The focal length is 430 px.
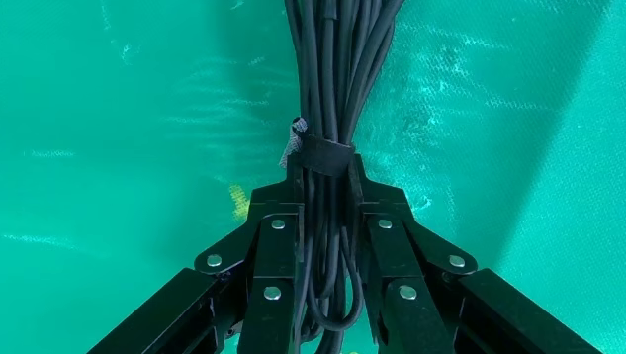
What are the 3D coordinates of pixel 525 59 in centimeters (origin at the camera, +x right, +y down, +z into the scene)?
(8.5, -4.7, 17.2)

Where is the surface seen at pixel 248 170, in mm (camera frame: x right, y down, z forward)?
(-28, -3, 185)

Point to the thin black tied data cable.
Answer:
(331, 46)

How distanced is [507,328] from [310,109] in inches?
3.56

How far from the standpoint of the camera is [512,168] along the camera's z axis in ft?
0.602

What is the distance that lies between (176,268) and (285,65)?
0.341ft

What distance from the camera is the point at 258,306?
0.093 metres

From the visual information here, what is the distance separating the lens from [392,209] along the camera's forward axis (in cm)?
13.1

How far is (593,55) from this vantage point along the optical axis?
171 millimetres

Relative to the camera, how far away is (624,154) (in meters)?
0.181

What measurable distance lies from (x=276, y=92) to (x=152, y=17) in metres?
0.058

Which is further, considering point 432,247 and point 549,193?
point 549,193

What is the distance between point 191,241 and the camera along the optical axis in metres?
0.194

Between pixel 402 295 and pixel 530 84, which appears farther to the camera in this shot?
pixel 530 84

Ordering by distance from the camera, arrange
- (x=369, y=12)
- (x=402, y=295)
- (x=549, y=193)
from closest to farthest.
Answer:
(x=402, y=295) → (x=369, y=12) → (x=549, y=193)

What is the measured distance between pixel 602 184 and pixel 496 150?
47 mm

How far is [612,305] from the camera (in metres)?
0.198

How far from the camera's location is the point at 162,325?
8.7cm
